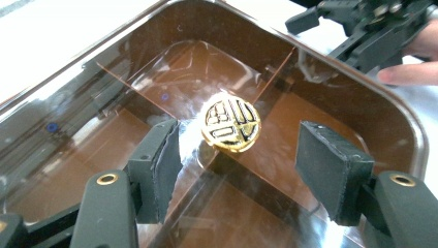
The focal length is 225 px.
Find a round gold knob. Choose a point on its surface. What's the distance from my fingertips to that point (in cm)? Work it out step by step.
Where the fingertips would meet: pixel (238, 139), depth ≈ 11.4 cm
Round gold knob: pixel (230, 123), depth ≈ 12.3 cm
Forward = object depth - fingertip depth = 12.3 - 11.4 = 0.9 cm
Right of the fingertips ≈ -0.3 cm
Down from the fingertips ≈ -0.8 cm
Distance = sqrt(forward^2 + right^2 + down^2) = sqrt(0.9^2 + (-0.3)^2 + (-0.8)^2) = 1.2 cm
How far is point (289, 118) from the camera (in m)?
0.235
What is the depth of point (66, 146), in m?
0.193
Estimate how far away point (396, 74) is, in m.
0.235
